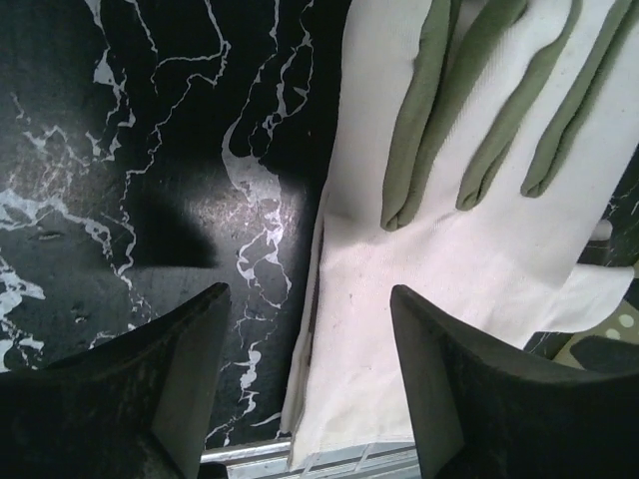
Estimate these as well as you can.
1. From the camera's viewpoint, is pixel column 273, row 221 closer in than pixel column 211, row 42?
Nope.
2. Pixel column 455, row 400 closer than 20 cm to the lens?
Yep.
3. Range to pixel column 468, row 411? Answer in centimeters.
Approx. 7.6 cm.
